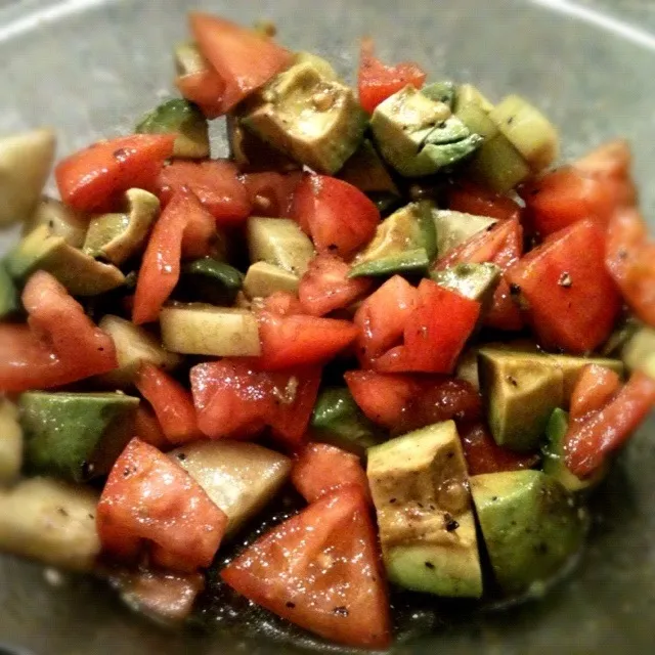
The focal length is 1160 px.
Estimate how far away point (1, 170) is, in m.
0.22
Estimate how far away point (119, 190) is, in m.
0.23
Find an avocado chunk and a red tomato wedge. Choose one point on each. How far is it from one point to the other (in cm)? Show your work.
Avocado chunk: pixel (426, 513), depth ≈ 20.2 cm
Red tomato wedge: pixel (321, 571), depth ≈ 20.5 cm
Difference across the image ≈ 2.1 cm
Depth difference = 20.5 - 20.2 = 0.3 cm
Distance = sqrt(difference across the image^2 + depth difference^2) = sqrt(2.1^2 + 0.3^2) = 2.1 cm
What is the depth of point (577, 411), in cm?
21.1
